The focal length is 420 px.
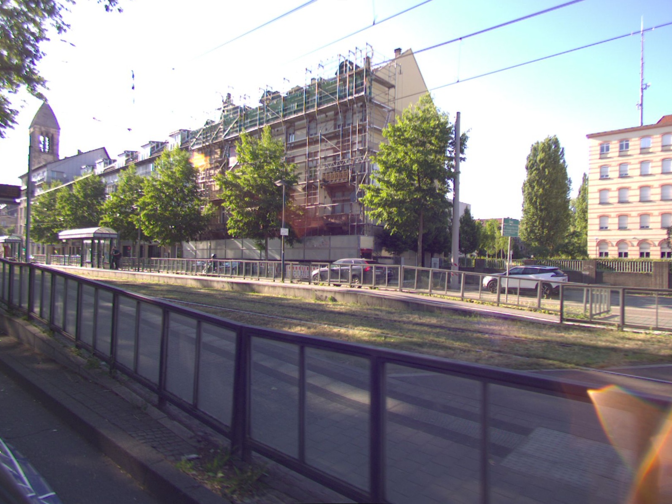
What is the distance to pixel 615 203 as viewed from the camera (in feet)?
211

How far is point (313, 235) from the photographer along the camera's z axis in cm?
3897

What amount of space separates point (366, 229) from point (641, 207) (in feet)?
168

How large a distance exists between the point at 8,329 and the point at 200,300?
6.67 metres

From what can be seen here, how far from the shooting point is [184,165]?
47.4 metres

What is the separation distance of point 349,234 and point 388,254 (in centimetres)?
412

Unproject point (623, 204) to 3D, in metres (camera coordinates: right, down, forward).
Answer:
(44.27, -7.05, 63.65)

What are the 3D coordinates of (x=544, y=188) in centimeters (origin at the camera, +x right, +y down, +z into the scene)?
(3702, -1093, 7345)

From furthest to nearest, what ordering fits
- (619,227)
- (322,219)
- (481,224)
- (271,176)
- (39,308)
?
(619,227)
(481,224)
(322,219)
(271,176)
(39,308)

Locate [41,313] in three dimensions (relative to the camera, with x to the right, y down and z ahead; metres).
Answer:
(-4.63, 0.94, 6.69)

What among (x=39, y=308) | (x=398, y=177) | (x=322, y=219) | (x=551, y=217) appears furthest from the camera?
(x=551, y=217)

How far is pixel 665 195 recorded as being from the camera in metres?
60.4

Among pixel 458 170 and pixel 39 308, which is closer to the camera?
pixel 39 308

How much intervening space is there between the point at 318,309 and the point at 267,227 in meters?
25.6

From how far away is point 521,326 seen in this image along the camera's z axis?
9.41 metres

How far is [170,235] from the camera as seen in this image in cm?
4754

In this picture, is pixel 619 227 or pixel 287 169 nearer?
pixel 287 169

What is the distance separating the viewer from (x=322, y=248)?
35.2 metres

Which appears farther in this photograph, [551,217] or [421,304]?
[551,217]

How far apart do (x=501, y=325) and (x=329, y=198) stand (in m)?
29.2

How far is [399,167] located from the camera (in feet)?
81.6

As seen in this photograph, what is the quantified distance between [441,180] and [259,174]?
17.0 metres

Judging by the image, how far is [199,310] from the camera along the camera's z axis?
10884 mm
